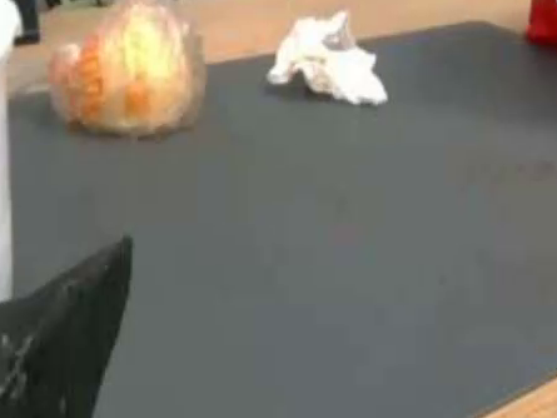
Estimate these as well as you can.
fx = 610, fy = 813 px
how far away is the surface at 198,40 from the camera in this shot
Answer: It's 45.3 cm away.
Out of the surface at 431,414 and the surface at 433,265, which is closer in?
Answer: The surface at 431,414 is nearer.
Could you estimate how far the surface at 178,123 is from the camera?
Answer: I'd say 42.1 cm.
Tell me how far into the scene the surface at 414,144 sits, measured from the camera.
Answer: Estimated at 40.3 cm.
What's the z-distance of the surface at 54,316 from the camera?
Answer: Its depth is about 9.8 cm.
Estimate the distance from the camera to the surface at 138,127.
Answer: Looks like 41.1 cm.
